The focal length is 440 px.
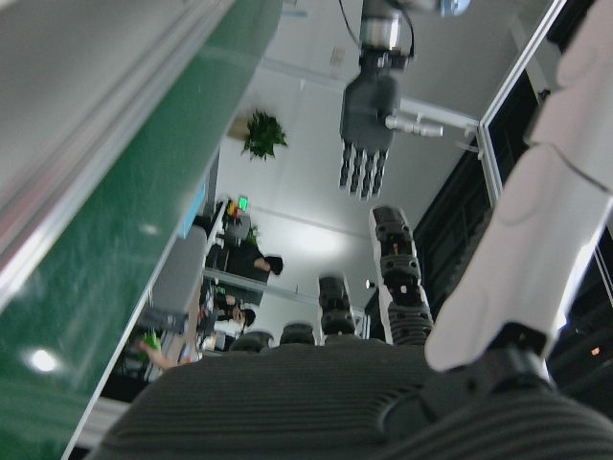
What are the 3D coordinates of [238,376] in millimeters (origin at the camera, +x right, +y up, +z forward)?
(-13, -28, 86)

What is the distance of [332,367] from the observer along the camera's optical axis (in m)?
0.09

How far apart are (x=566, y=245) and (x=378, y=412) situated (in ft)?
0.13

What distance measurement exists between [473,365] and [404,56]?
28.69 inches

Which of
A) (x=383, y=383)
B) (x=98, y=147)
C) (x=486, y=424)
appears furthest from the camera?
(x=98, y=147)

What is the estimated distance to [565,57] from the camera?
0.254 feet

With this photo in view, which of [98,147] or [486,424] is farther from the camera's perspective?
[98,147]

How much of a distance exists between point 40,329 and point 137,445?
0.981ft

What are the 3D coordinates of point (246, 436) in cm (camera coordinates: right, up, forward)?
(-1.0, -3.3, 7.2)

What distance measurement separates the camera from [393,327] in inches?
6.73

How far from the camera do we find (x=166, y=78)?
1.392 ft

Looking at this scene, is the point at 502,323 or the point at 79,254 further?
the point at 79,254

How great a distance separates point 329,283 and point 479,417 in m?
0.17

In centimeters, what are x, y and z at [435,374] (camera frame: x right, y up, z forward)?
(2.2, -2.5, 7.8)

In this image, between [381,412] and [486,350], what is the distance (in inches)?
0.79

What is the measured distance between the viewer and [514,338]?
7.1 centimetres

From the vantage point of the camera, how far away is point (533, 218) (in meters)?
0.07

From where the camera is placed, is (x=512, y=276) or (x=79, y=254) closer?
(x=512, y=276)

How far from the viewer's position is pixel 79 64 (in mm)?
623

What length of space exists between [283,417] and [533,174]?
0.06m

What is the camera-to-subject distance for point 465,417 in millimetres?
63

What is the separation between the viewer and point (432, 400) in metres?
0.07

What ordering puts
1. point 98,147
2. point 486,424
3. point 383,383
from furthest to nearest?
point 98,147 > point 383,383 > point 486,424
